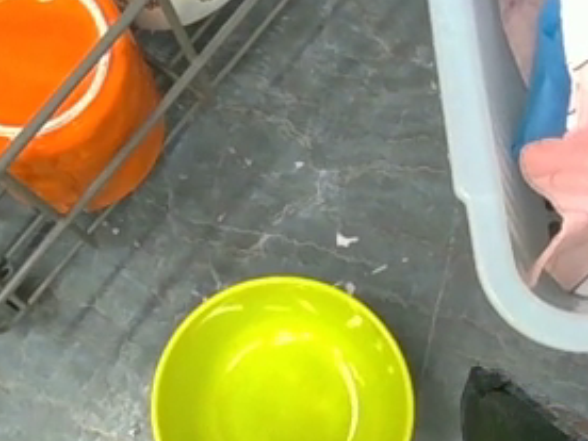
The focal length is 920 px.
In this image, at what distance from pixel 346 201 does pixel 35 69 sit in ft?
0.571

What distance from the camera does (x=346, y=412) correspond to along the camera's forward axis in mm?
427

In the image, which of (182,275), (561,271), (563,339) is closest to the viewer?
(563,339)

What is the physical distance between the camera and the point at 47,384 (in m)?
0.456

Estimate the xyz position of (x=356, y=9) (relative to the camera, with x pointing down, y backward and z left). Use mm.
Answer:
(-109, -496, -31)

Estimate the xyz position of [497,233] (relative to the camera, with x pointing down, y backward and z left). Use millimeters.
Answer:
(5, -349, -74)

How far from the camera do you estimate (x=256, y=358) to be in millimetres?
433

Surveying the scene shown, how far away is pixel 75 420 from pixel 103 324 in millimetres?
50

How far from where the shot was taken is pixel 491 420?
0.135 metres

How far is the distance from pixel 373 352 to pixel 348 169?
0.346ft

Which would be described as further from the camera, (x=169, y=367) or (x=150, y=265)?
(x=150, y=265)

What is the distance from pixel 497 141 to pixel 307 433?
0.158 m

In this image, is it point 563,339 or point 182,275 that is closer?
point 563,339

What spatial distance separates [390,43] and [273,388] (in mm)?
189

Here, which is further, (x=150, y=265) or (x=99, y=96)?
(x=150, y=265)

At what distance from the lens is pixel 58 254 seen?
47.5 cm

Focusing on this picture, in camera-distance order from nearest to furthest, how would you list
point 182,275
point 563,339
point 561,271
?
point 563,339
point 561,271
point 182,275

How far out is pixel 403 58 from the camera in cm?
48.6

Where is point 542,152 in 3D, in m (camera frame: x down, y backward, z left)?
(-0.028, -0.404, -0.104)

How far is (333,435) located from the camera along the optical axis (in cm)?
42.5

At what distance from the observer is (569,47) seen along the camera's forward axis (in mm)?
386

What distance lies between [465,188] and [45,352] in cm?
23.3

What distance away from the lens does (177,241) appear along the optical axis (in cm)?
47.1
